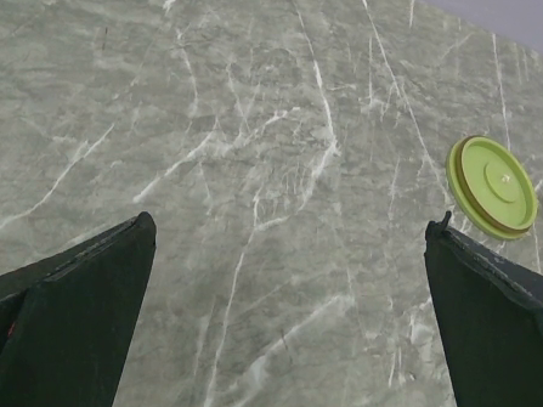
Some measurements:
Pixel (96, 94) sits 32.9 cm from the camera.
The camera is separated from pixel (238, 208) by 34.0 cm.
The distance from the camera to pixel (295, 198) is 36.6 cm.
The scene depth at pixel (284, 214) is 35.5 cm.
Pixel (371, 96) sits 45.7 cm from the camera.
From the viewpoint of this photo, pixel (63, 119) is 31.1 cm away.
Pixel (74, 165) has a depth from the camera of 30.2 cm.
